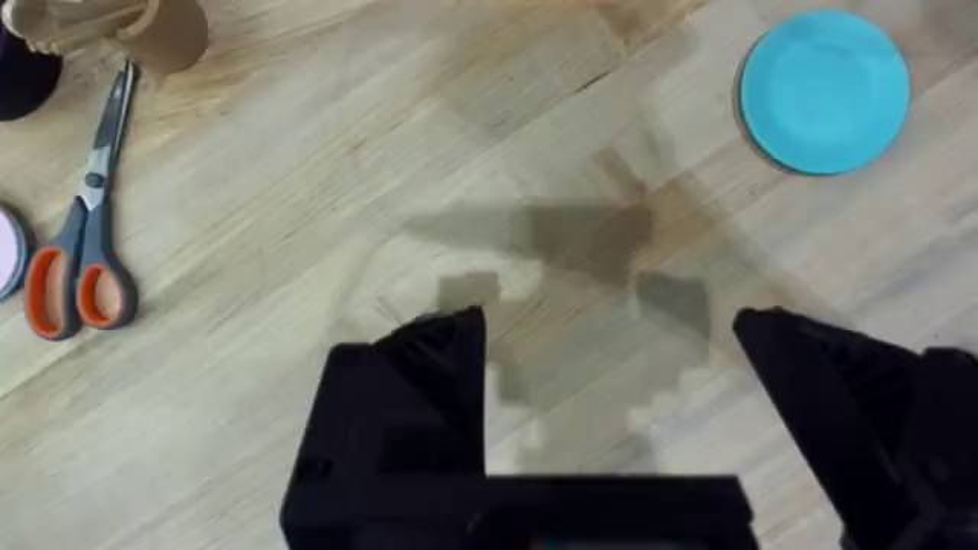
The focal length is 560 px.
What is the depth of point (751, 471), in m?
0.397
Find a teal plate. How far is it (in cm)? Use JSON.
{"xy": [822, 77], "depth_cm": 39.0}
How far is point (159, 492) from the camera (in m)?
0.411
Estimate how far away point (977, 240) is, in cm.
39.2
